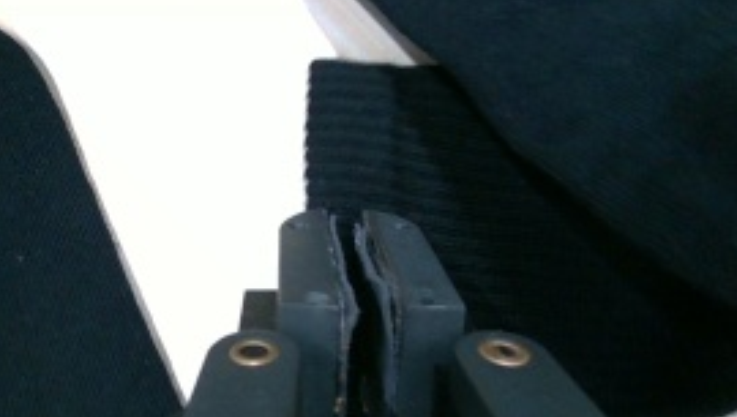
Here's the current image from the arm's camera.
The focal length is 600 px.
Now determine: point 492,175 or point 405,25, which is farther from the camera? point 405,25
how much further back is point 670,391 compared to point 222,410
I need it in centimeters. No need to be exact. Number only. 4
how far away is point 192,363 from the camera in this shot
I need it in centimeters. No need to be exact. Number only. 11
